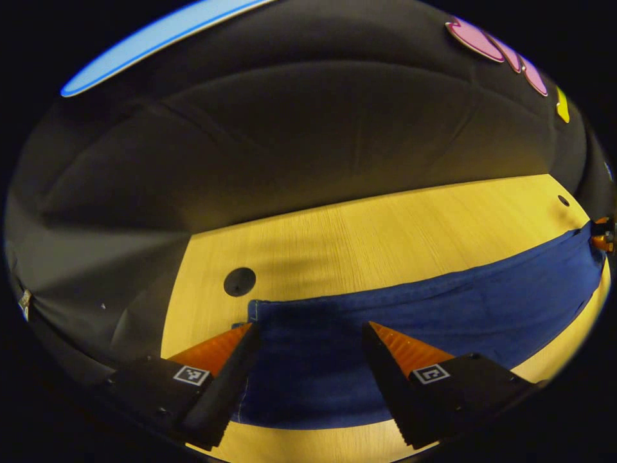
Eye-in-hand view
Question: Find the distance between the spot at pixel (x=232, y=110) and the camera. Answer in metres. A rough figure will do.
Answer: 0.15

Question: Let me know whether the spot at pixel (x=202, y=224) is farther from the camera than 0.5 meters.
Answer: No.

Question: Depth reading at the spot at pixel (x=441, y=197) in metres? A rough figure will do.
Answer: 0.32

Question: Can you estimate how far the spot at pixel (x=441, y=197) is from the spot at pixel (x=411, y=361) in metres? A rough figure will do.
Answer: 0.35

Question: Find the distance between the spot at pixel (x=411, y=361) and the camera. Answer in metres. A rough figure will do.
Answer: 0.08

